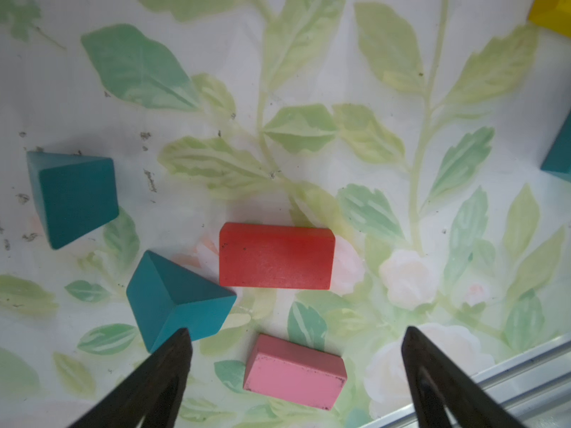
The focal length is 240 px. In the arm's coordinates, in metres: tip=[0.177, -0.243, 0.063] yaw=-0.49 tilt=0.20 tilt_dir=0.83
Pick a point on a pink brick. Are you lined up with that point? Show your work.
Pink brick: at (294, 372)
Spot straight below the gripper: (296, 283)
Offset right in the image ≈ -0.001 m
Offset up in the image ≈ -0.055 m
Image right, in the arm's axes = (cos(yaw), sin(yaw)) = (cos(-0.49), sin(-0.49)) = (0.882, -0.471)
Image up, in the arm's axes = (-sin(yaw), cos(yaw)) = (0.471, 0.882)
Move = offset right × image right + offset up × image up = -0.001 × (0.882, -0.471) + (-0.055) × (0.471, 0.882) = (-0.027, -0.048) m
Goal = tip + move = (0.177, -0.243) + (-0.027, -0.048) = (0.150, -0.291) m
Distance to move = √((-0.027)² + (-0.048)²) = 0.055 m
Lined up (within 0.02 m)? 0.055 ≥ 0.02, so no
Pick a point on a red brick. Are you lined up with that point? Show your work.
Red brick: at (276, 255)
Spot straight below the gripper: (296, 283)
Offset right in the image ≈ -0.010 m
Offset up in the image ≈ 0.017 m
Image right, in the arm's axes = (cos(yaw), sin(yaw)) = (cos(-0.49), sin(-0.49)) = (0.882, -0.471)
Image up, in the arm's axes = (-sin(yaw), cos(yaw)) = (0.471, 0.882)
Move = offset right × image right + offset up × image up = -0.010 × (0.882, -0.471) + 0.017 × (0.471, 0.882) = (-0.001, 0.020) m
Goal = tip + move = (0.177, -0.243) + (-0.001, 0.020) = (0.176, -0.223) m
Distance to move = √((-0.001)² + 0.020²) = 0.02002 m
Lined up (within 0.02 m)? 0.02002 ≥ 0.02, so no
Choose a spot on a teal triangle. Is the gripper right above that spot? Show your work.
Teal triangle: at (178, 300)
Spot straight below the gripper: (296, 283)
Offset right in the image ≈ -0.058 m
Offset up in the image ≈ 0.001 m
Image right, in the arm's axes = (cos(yaw), sin(yaw)) = (cos(-0.49), sin(-0.49)) = (0.882, -0.471)
Image up, in the arm's axes = (-sin(yaw), cos(yaw)) = (0.471, 0.882)
Move = offset right × image right + offset up × image up = -0.058 × (0.882, -0.471) + 0.001 × (0.471, 0.882) = (-0.051, 0.028) m
Goal = tip + move = (0.177, -0.243) + (-0.051, 0.028) = (0.126, -0.215) m
Distance to move = √((-0.051)² + 0.028²) = 0.058 m
Lined up (within 0.02 m)? 0.058 ≥ 0.02, so no
